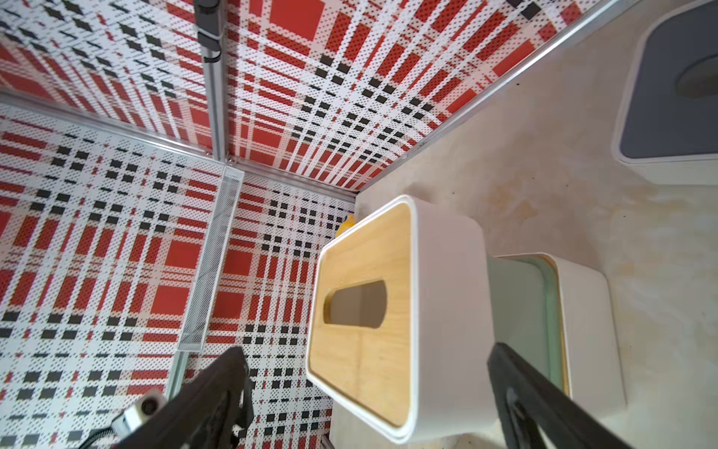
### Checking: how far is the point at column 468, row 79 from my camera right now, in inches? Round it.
Approx. 19 in

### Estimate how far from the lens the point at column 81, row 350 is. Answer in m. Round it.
Approx. 0.58 m

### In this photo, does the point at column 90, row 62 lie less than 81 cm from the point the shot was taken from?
Yes

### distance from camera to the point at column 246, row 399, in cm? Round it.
Approx. 38 cm

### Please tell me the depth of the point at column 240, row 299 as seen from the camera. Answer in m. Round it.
Approx. 0.74 m

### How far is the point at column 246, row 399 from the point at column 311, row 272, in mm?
Approx. 487 mm

